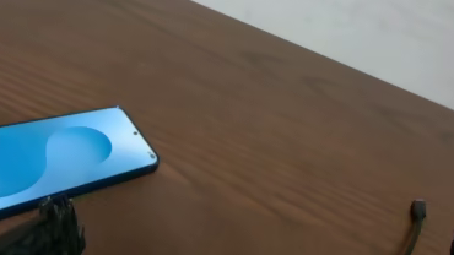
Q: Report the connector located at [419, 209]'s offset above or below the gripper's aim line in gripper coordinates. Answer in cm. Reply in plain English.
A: The up/down move of the end effector in its own frame that lines it up with the connector located at [419, 209] is 20.3 cm down.
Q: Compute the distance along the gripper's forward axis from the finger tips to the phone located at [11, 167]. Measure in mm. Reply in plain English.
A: The forward distance from the fingertips along the gripper's pointing direction to the phone located at [11, 167] is 144 mm.
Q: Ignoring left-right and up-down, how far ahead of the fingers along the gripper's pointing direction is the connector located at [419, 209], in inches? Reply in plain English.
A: In the pointing direction, the distance still to close between the jaws and the connector located at [419, 209] is 9.1 in.
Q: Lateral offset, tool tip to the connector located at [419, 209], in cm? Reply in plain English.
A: In the left-right direction, the connector located at [419, 209] is displaced from the claw by 15.0 cm right.
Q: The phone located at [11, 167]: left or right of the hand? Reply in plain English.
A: For alignment with the phone located at [11, 167], the direction of travel is left.
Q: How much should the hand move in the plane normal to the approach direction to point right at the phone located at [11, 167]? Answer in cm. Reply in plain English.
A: To center the phone located at [11, 167] on the tool axis, the gripper moves 16.9 cm left and 8.8 cm down.
